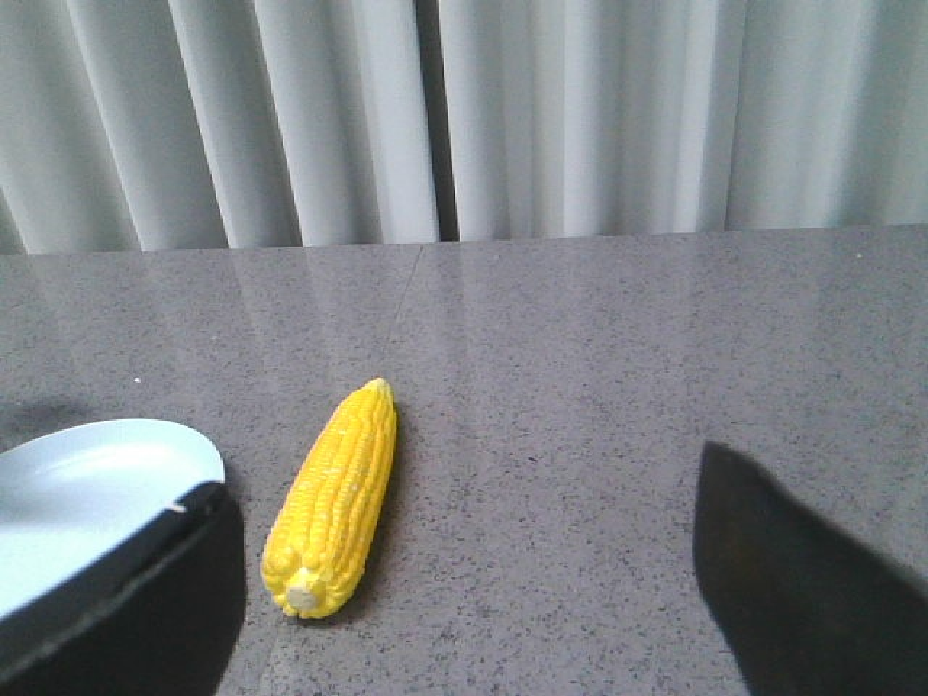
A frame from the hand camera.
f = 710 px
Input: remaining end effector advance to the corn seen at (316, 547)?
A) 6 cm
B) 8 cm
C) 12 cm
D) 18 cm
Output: D) 18 cm
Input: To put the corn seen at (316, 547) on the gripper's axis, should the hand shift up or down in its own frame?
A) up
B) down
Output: B) down
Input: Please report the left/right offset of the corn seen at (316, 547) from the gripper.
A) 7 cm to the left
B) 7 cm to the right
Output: A) 7 cm to the left
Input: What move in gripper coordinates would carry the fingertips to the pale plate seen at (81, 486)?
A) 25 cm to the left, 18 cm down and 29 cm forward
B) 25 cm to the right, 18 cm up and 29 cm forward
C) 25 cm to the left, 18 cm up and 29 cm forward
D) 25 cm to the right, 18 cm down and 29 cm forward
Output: A) 25 cm to the left, 18 cm down and 29 cm forward
